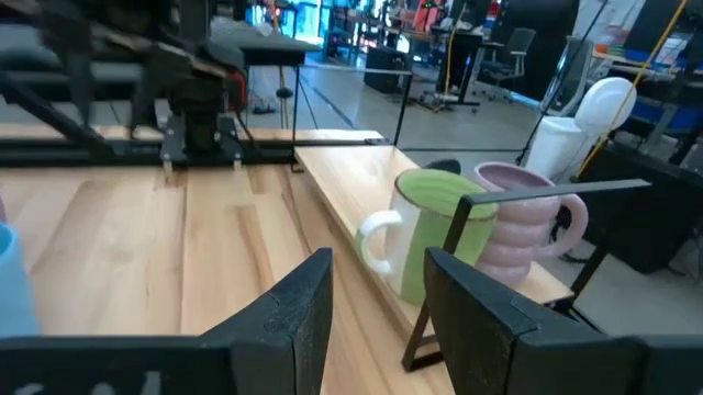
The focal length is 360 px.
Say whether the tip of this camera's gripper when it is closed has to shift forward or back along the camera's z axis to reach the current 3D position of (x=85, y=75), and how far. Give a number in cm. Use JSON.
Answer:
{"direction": "forward", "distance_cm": 14.3}

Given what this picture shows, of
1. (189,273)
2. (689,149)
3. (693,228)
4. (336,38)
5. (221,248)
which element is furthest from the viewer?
(336,38)

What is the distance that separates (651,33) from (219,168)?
9.568 feet

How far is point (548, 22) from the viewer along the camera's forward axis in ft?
12.75

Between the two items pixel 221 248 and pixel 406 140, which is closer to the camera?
pixel 221 248

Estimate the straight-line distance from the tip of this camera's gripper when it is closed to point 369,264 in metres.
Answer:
0.20

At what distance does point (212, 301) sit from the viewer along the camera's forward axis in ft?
1.15

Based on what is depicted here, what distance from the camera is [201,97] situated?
0.54 meters

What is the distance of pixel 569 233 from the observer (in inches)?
14.51

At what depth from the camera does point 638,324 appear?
1603 millimetres

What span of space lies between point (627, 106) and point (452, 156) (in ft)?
4.12

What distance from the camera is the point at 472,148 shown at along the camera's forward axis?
3.23 metres

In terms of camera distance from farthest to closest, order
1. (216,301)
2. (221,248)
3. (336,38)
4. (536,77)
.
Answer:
(336,38), (536,77), (221,248), (216,301)

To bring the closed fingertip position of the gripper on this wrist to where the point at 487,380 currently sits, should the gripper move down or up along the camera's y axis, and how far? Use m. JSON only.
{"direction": "down", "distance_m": 0.017}

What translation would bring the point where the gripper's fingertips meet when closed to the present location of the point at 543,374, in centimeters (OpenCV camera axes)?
(1.9, 0.8, -5.7)

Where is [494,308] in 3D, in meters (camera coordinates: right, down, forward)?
(0.028, 0.021, 0.067)

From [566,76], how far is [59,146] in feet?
10.47

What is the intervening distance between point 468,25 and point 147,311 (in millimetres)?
4471

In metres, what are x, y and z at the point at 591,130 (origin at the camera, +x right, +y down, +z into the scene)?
(1.479, -0.423, 2.144)

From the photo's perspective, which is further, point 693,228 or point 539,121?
point 539,121

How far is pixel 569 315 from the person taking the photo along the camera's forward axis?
15.08 inches

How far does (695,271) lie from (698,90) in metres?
1.04

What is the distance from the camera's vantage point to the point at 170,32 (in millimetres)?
306

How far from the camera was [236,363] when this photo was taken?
3.5cm

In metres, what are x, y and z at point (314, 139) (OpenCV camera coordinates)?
(-0.068, -0.118, 0.705)

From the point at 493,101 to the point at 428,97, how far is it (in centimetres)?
131.7

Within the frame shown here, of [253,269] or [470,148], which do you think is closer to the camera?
[253,269]
